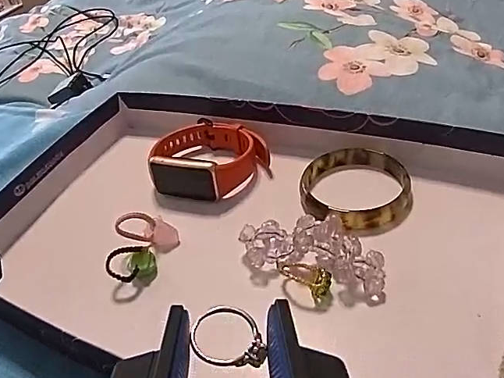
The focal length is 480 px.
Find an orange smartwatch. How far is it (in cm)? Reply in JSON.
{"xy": [176, 177], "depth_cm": 27.3}
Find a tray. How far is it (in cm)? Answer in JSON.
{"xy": [458, 346], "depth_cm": 17.6}
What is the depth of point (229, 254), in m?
0.241
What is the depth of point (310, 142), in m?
0.288
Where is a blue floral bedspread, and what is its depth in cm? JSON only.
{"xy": [449, 5], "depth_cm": 68.7}
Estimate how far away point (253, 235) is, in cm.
24.5
